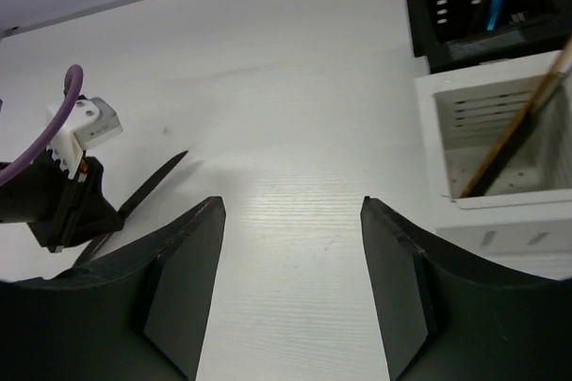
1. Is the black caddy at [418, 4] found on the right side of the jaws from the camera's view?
yes
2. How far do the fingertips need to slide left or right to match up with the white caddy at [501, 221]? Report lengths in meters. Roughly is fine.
0.12 m to the right.
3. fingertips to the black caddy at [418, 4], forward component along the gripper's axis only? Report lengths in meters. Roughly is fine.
It's 0.19 m.
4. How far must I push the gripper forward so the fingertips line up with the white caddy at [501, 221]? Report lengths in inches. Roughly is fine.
1 in from the fingertips.
